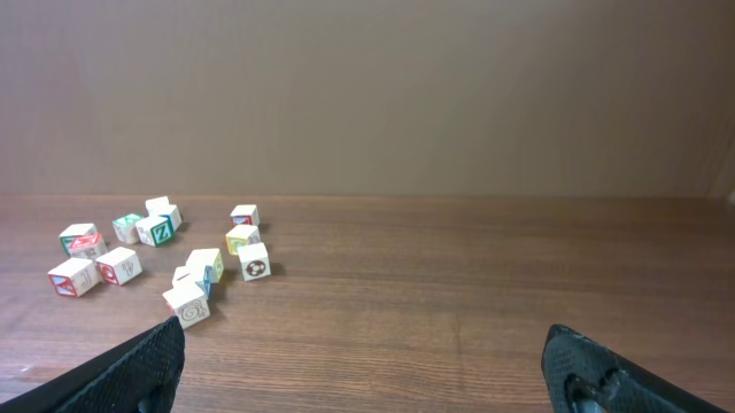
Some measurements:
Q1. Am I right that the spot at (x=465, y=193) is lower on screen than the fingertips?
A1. No.

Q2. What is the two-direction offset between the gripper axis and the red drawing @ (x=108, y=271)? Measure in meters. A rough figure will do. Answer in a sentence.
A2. Move the gripper 0.29 metres to the left and 0.17 metres down.

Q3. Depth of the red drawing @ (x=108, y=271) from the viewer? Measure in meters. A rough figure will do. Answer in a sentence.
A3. Its depth is about 0.42 metres.

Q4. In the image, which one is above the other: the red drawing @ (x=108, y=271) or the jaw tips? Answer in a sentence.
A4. In the image, the red drawing @ (x=108, y=271) is above the jaw tips.

